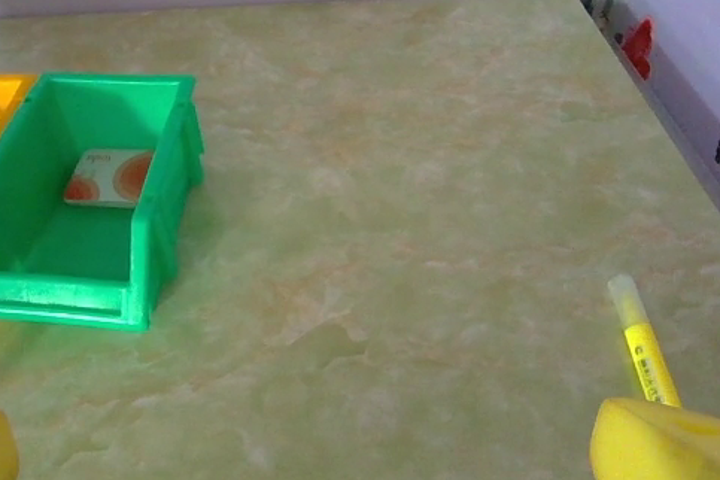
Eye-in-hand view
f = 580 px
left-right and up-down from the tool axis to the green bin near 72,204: left: 16.9 centimeters, down: 11.1 centimeters
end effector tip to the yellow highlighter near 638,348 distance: 31.8 centimeters
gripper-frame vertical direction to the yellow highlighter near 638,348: down
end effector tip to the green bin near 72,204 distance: 38.8 centimeters
